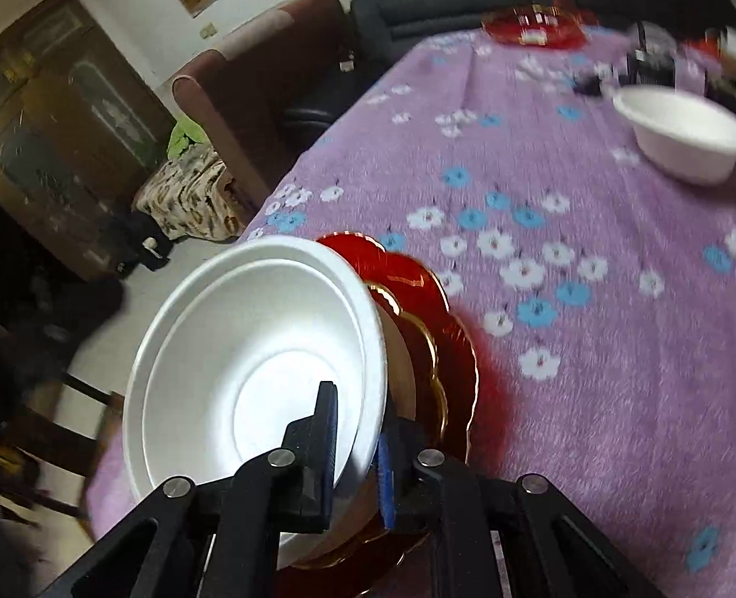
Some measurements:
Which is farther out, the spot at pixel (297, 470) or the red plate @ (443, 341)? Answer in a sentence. Depth comparison of the spot at pixel (297, 470) and the red plate @ (443, 341): the farther is the red plate @ (443, 341).
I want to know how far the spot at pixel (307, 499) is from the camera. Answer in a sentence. Relative to the camera, the spot at pixel (307, 499) sits at a depth of 6.6 centimeters.
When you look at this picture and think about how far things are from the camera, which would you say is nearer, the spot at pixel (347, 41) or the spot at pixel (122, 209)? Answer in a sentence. Of the spot at pixel (347, 41) and the spot at pixel (122, 209), the one in front from the camera's view is the spot at pixel (347, 41).
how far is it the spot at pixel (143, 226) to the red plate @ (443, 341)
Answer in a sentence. distance from the spot at pixel (143, 226) to the red plate @ (443, 341) is roughly 241.9 centimeters
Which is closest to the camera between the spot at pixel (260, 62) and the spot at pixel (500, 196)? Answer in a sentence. For the spot at pixel (260, 62) versus the spot at pixel (500, 196), closer to the camera is the spot at pixel (500, 196).
